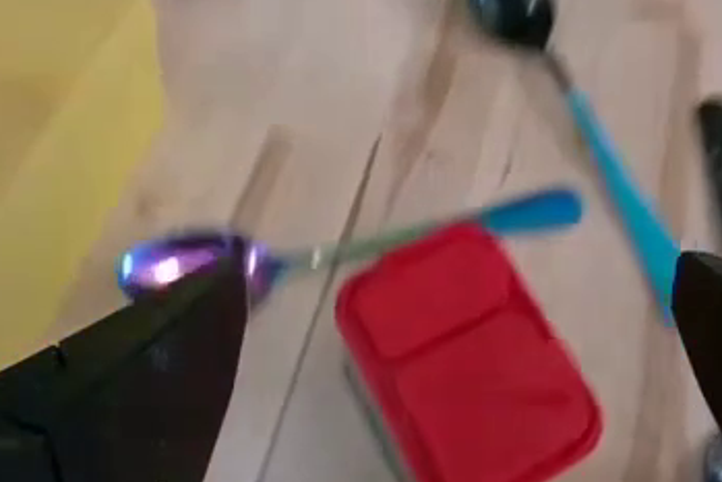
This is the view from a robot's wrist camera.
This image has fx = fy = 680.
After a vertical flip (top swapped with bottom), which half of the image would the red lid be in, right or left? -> right
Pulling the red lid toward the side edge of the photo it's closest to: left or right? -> right
